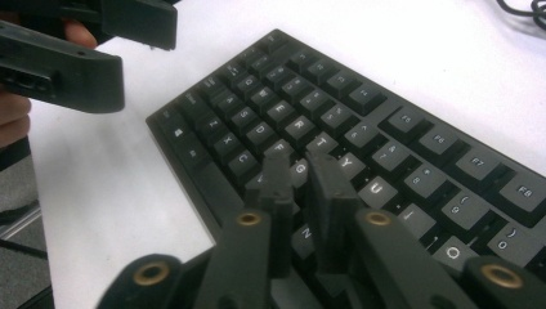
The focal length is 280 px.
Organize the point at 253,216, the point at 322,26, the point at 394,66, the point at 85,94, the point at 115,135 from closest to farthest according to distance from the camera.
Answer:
the point at 253,216 → the point at 85,94 → the point at 394,66 → the point at 115,135 → the point at 322,26

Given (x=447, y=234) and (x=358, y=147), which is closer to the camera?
(x=447, y=234)

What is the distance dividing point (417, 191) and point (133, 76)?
0.852ft

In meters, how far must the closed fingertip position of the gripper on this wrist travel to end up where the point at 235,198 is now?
0.044

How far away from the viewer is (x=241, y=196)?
0.149 meters

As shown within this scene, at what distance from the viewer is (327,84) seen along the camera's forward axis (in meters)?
0.170

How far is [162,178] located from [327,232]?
0.143 m

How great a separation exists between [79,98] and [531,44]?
0.828 ft

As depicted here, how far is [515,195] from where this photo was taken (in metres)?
0.109

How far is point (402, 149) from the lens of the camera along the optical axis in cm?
13.3

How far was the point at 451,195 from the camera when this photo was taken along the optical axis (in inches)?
4.61

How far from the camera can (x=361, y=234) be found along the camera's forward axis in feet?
0.212

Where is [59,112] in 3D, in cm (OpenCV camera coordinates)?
(-20.0, -3.9, 26.1)

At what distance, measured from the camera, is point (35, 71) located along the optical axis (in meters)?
0.093

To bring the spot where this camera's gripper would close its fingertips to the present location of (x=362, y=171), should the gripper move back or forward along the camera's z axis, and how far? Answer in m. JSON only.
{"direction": "forward", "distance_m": 0.020}

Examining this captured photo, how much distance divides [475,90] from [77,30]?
9.09 inches

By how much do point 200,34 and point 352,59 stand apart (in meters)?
0.160

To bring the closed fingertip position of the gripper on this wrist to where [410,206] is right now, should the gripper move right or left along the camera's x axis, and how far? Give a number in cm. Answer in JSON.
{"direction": "right", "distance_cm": 4.9}

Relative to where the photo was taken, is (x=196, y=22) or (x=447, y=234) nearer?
(x=447, y=234)

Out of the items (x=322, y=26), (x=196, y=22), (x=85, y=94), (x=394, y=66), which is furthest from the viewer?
(x=196, y=22)

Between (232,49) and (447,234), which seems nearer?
(447,234)

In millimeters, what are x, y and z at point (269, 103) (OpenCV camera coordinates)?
(-2, -32, 175)

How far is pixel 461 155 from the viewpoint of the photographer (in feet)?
0.410

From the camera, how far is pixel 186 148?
6.79 inches

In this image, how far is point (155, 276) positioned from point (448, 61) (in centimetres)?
21.2

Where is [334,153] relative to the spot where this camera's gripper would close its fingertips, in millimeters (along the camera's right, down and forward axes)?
(23, -7, 31)

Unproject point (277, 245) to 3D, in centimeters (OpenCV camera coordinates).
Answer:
(0.1, 2.3, 7.2)
